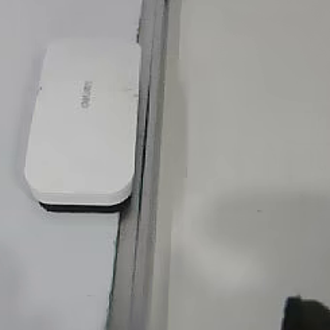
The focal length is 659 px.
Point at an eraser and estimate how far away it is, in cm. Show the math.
Pixel: (85, 139)
Opposite edges: (31, 119), (136, 124)
Span in the image = √((136 - 31)² + (124 - 119)²) = 105 px
Real span ≈ 6.4 cm
Distance = focal length × real span / span in the image = 659 × 6.4 / 105 = 40.2 cm
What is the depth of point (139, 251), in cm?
37.1
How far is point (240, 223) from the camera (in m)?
0.38
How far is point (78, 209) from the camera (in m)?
0.38
